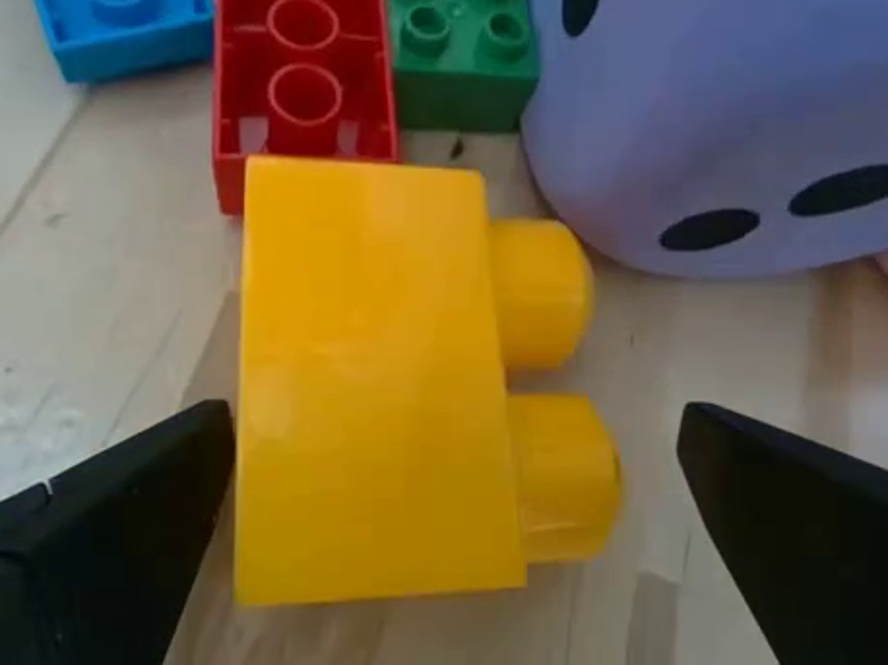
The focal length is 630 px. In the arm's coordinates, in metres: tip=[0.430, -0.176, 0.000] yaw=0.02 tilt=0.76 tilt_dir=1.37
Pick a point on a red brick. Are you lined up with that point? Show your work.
Red brick: pixel (301, 64)
Where the gripper would land, going straight down: (465, 431)
Offset right in the image ≈ -0.032 m
Offset up in the image ≈ 0.059 m
Image right, in the arm's axes = (cos(yaw), sin(yaw)) = (cos(0.02), sin(0.02)) = (1.000, 0.020)
Image up, in the arm's axes = (-sin(yaw), cos(yaw)) = (-0.020, 1.000)
Move = offset right * image right + offset up * image up = -0.032 * (1.000, 0.020) + 0.059 * (-0.020, 1.000) = (-0.033, 0.058) m
Goal = tip + move = (0.430, -0.176) + (-0.033, 0.058) = (0.397, -0.118) m
Distance to move = sqrt((-0.033)^2 + 0.058^2) = 0.067 m
Lined up (within 0.02 m)? 0.067 >= 0.02, so no
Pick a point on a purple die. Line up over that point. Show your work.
Purple die: pixel (792, 111)
Where the gripper would land, going straight down: (465, 431)
Offset right in the image ≈ 0.035 m
Offset up in the image ≈ 0.034 m
Image right, in the arm's axes = (cos(yaw), sin(yaw)) = (cos(0.02), sin(0.02)) = (1.000, 0.020)
Image up, in the arm's axes = (-sin(yaw), cos(yaw)) = (-0.020, 1.000)
Move = offset right * image right + offset up * image up = 0.035 * (1.000, 0.020) + 0.034 * (-0.020, 1.000) = (0.034, 0.035) m
Goal = tip + move = (0.430, -0.176) + (0.034, 0.035) = (0.464, -0.141) m
Distance to move = sqrt(0.034^2 + 0.035^2) = 0.049 m
Lined up before the move (within 0.02 m)? 0.049 >= 0.02, so no
